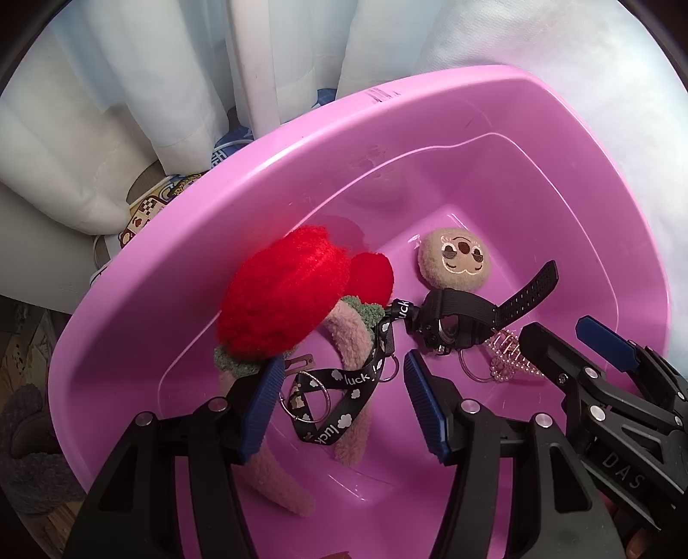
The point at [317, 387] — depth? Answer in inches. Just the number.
8.6
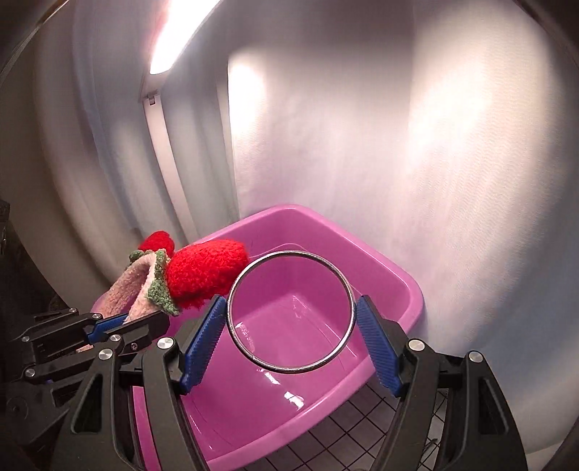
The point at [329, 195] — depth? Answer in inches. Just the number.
11.5
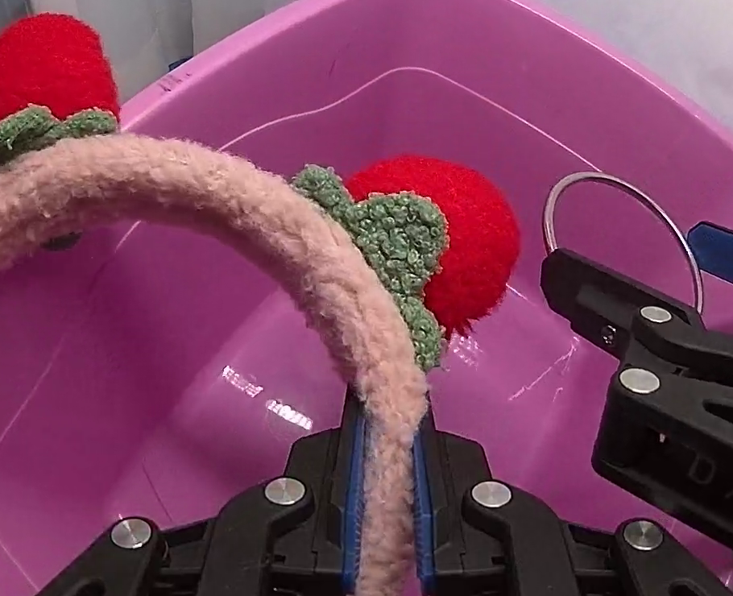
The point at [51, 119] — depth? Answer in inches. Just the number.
3.7
